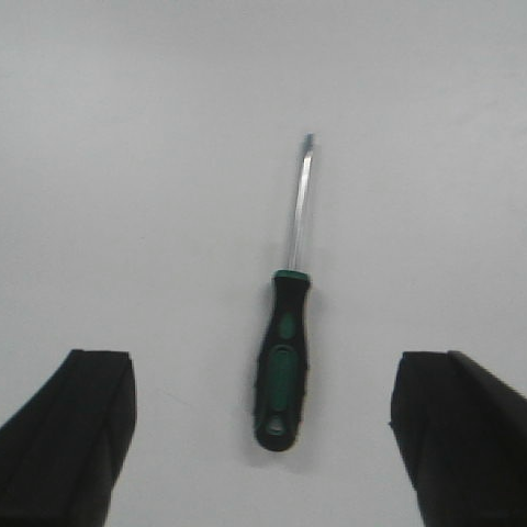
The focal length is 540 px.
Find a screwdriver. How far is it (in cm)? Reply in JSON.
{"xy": [282, 362], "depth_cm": 33.2}
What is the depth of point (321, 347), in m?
0.36
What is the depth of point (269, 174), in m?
0.39
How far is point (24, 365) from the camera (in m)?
0.37
